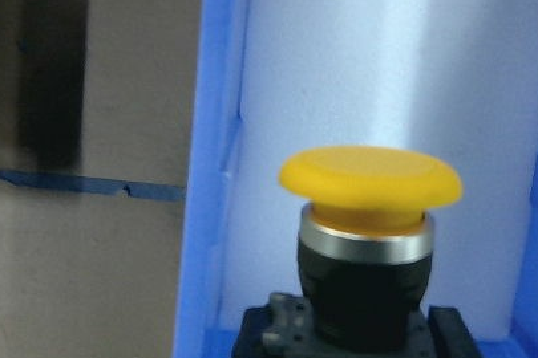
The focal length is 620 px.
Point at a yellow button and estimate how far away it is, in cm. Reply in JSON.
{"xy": [372, 190], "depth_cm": 13.4}
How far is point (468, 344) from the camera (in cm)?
13.6
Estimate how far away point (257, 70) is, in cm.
33.8
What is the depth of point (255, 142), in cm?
34.5
